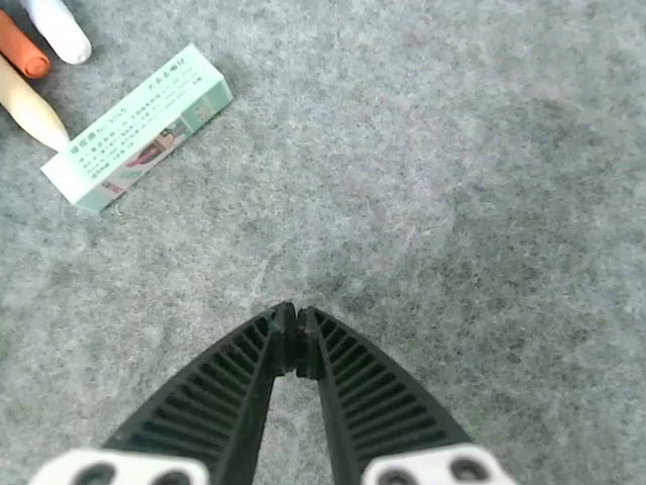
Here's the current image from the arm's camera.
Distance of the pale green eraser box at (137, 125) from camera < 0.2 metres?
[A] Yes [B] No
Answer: A
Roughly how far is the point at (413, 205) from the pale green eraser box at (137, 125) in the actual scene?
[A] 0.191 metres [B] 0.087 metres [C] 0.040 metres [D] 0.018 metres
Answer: B
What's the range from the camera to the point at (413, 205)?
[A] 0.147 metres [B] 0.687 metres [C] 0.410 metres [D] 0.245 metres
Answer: A
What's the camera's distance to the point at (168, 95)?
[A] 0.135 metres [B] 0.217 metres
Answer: A
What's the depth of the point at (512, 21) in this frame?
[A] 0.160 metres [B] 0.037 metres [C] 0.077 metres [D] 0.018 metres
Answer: A
